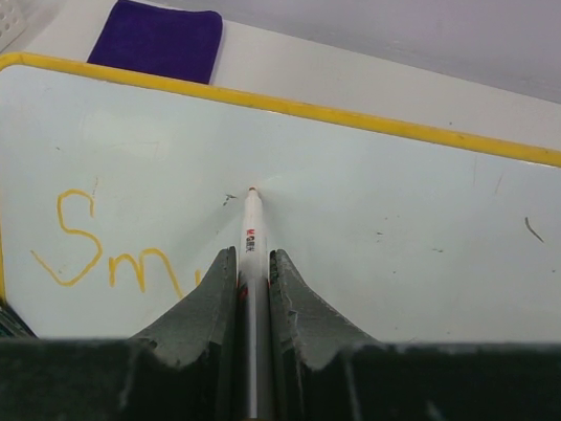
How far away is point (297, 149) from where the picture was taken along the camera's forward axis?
212mm

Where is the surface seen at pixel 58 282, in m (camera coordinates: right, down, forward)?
(-0.130, 0.042, 0.258)

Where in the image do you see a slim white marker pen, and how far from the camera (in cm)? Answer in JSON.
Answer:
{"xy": [251, 231], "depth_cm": 16.6}

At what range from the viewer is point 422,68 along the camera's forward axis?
60.0 cm

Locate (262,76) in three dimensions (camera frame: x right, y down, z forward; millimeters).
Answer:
(-23, -165, 559)

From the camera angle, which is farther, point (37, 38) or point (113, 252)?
point (37, 38)

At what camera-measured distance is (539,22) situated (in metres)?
0.512

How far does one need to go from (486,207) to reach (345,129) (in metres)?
0.072

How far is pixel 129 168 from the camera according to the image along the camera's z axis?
228 mm

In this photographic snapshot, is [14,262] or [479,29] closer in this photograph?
[14,262]

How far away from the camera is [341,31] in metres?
0.591

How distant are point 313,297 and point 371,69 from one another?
1.731 feet

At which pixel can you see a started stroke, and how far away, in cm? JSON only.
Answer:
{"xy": [113, 269], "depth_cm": 24.9}

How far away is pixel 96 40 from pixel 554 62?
558mm

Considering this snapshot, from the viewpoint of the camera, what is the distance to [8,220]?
0.250 metres

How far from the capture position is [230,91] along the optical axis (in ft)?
0.685

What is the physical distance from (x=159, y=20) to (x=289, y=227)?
1.521 ft

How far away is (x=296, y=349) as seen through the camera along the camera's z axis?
0.236 feet

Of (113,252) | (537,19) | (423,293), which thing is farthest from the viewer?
(537,19)
